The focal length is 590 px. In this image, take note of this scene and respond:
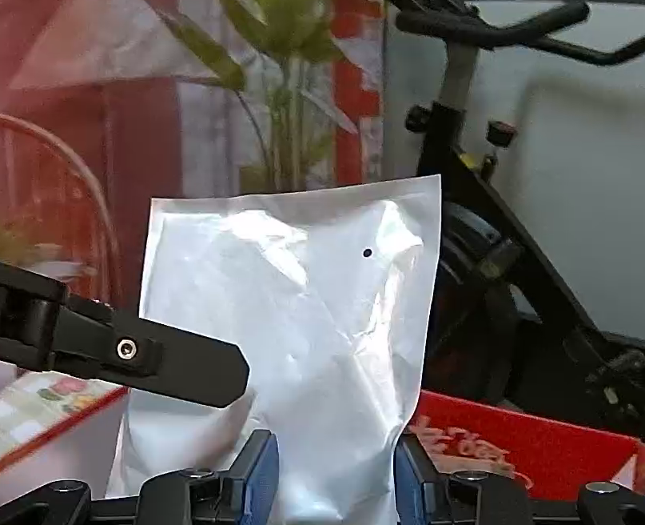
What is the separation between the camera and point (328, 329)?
15.5 cm

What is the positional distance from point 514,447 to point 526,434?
0.01m

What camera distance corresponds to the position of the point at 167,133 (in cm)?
75.1

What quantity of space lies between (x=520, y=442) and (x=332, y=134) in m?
0.72

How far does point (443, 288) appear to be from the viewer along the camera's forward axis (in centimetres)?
112.4

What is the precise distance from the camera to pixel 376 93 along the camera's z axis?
1005 mm

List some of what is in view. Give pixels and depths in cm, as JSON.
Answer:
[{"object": "box", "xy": [531, 453], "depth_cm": 31.8}]

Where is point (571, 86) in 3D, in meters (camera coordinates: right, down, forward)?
(0.525, -0.381, 1.154)

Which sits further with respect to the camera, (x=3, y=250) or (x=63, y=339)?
(x=3, y=250)

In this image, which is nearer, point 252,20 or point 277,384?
point 277,384

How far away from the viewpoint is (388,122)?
1.19m

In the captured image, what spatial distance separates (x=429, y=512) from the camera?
0.10 metres

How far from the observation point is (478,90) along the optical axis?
1318 mm

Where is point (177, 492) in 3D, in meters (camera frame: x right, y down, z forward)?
(-0.023, 0.035, 0.085)

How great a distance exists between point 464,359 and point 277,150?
55.8 centimetres

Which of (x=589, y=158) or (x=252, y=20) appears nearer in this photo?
(x=252, y=20)

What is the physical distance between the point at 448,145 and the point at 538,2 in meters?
0.48

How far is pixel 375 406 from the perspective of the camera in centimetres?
14.3
